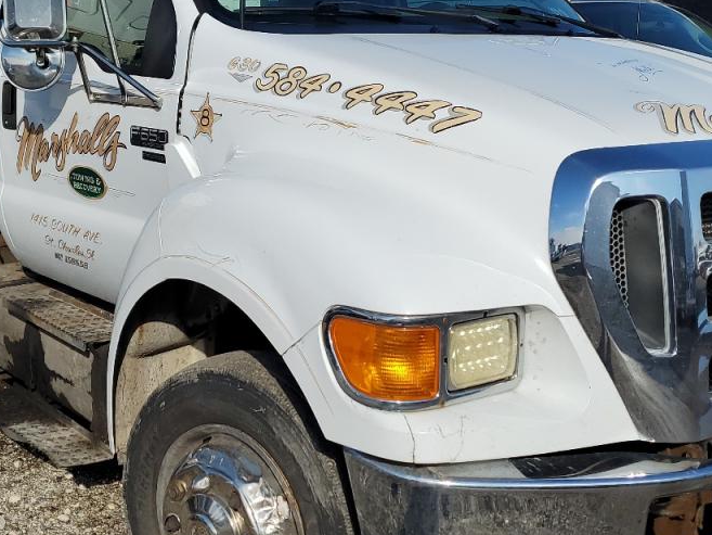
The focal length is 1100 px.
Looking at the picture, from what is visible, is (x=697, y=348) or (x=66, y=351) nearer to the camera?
(x=697, y=348)

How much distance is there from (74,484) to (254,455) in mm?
1745

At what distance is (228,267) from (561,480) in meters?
0.99

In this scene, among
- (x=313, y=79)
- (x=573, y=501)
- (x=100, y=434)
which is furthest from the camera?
(x=100, y=434)

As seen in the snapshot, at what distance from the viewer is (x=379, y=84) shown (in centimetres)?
291

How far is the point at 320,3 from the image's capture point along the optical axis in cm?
355

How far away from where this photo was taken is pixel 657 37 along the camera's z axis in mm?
7789

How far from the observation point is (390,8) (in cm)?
362

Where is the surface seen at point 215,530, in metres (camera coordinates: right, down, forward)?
(-0.37, 0.69, 2.87)

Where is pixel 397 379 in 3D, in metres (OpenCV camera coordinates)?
(0.09, 0.24, 2.41)

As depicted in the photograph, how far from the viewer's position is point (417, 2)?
12.7ft

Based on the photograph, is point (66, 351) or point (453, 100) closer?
point (453, 100)

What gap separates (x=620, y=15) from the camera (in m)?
8.31

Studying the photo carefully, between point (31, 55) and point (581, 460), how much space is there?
7.76ft

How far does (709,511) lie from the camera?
8.22 feet

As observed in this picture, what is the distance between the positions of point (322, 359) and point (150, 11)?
1.62 m

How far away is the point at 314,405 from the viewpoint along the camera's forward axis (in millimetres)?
2551

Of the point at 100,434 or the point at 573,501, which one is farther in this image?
the point at 100,434

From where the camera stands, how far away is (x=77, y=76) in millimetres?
3852

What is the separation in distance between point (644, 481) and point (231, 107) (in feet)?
5.15

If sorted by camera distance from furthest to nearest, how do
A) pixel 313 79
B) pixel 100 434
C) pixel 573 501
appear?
pixel 100 434 → pixel 313 79 → pixel 573 501

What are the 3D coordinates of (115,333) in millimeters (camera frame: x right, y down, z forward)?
(-737, 202, 3339)

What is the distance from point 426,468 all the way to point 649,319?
1.93 ft
